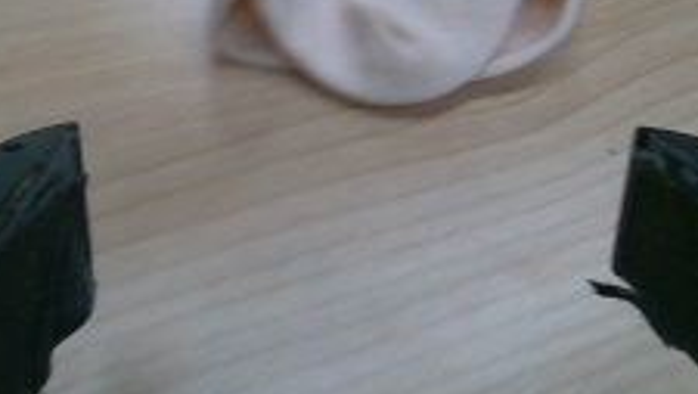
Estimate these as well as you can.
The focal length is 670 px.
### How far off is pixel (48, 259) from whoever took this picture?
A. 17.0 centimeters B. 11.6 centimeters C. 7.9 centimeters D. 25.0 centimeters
C

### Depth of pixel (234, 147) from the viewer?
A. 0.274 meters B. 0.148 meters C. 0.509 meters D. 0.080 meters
B

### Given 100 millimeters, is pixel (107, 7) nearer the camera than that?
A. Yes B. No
B

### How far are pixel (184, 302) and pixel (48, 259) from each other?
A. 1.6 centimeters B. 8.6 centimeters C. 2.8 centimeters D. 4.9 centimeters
D

